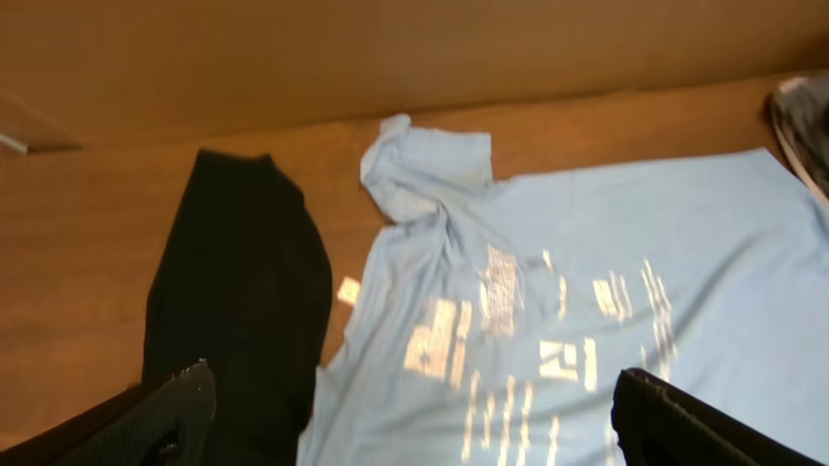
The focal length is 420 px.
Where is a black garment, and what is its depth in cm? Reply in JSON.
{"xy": [240, 293], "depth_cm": 51.6}
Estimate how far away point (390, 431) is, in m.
0.471
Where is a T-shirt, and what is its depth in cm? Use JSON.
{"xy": [553, 278], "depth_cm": 51.8}
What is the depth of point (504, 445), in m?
0.461
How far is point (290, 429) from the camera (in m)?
0.468
